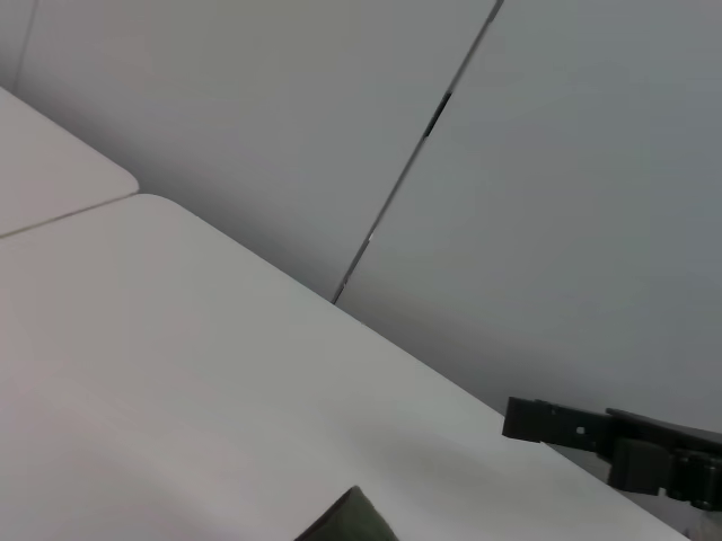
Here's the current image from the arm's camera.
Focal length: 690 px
Q: Let me know the depth of the spot at pixel column 665, row 255.
A: 56.1 cm
Q: I want to know how far the grey panelled wall seen at column 542, row 170 is from the camera.
A: 56.8 cm
Q: In this photo, does the spot at pixel column 545, row 61 lie less than 30 cm from the point the shot was taken from? Reply YES or NO.
A: NO
Q: How far is the spot at pixel column 60, row 191 from where the picture was taken?
A: 57.2 cm
